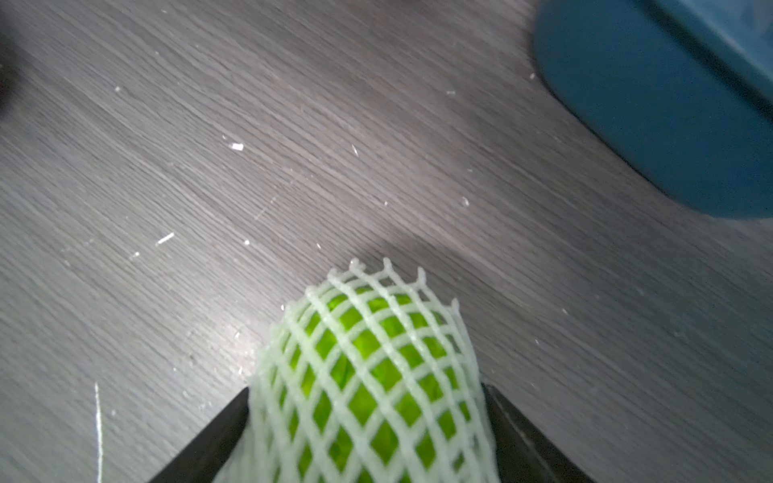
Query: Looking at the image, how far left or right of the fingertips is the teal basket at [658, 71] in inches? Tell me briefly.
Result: Probably 3.6 inches right.
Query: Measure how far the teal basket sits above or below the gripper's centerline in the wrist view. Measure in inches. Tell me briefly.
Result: Approximately 3.8 inches up.
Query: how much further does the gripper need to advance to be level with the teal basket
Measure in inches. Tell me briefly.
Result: Around 1.6 inches forward.
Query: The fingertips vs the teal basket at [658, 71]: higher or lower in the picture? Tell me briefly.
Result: The fingertips are lower in the picture.
